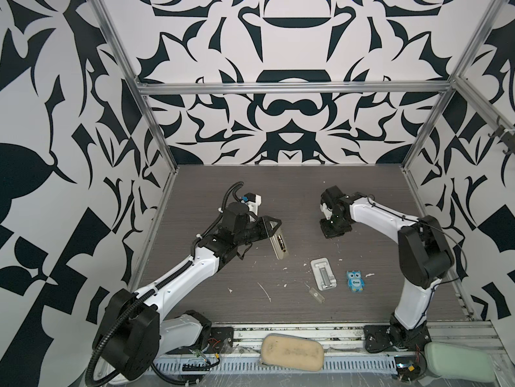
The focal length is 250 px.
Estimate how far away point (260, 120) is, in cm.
108.8
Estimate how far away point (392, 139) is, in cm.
117.5
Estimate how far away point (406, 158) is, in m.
1.233
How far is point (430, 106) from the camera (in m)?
1.037
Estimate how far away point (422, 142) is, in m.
1.129
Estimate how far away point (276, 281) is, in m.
0.874
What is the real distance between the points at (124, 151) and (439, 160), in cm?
125.2
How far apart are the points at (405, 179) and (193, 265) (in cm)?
107.7
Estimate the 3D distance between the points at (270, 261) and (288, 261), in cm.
6.8
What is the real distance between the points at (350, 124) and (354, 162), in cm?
23.3
